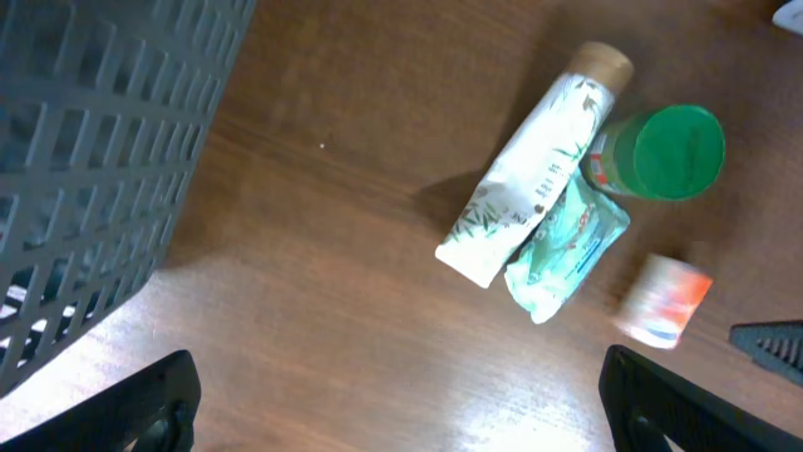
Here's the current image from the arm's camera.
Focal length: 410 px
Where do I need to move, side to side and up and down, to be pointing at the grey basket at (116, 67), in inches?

4.9 to the left, 2.3 up

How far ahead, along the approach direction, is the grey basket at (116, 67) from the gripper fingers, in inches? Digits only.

4.6

